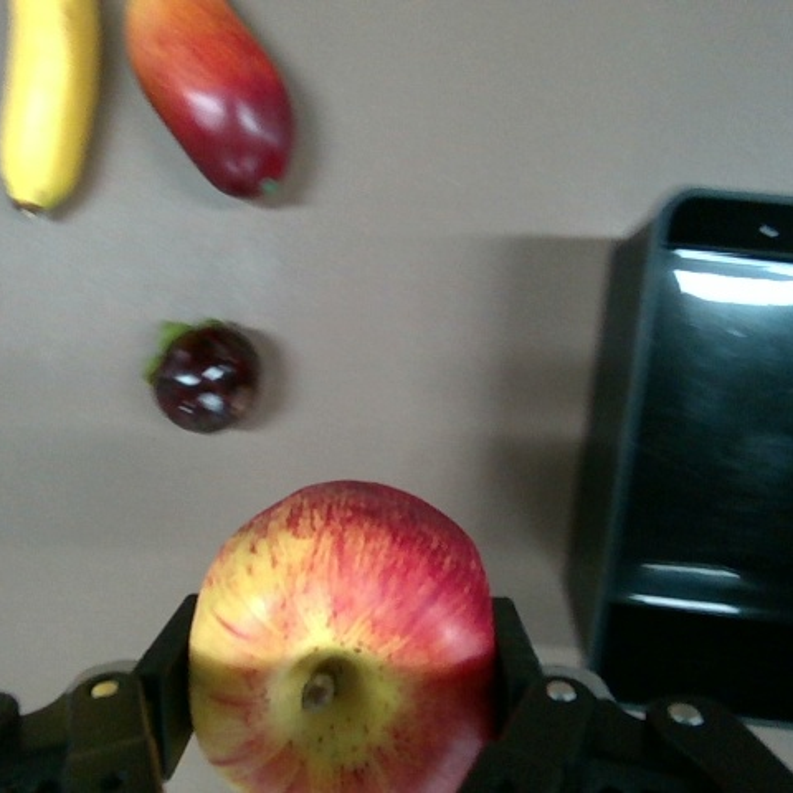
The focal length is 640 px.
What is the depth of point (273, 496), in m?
0.399
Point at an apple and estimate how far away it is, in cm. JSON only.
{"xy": [342, 635], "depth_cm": 12.2}
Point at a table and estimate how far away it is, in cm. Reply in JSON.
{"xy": [433, 298], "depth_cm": 37.8}
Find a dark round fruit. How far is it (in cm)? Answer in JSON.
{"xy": [204, 377], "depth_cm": 33.7}
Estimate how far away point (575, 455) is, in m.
0.390
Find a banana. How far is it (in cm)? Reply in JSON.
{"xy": [47, 98], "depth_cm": 33.2}
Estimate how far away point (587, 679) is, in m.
0.121
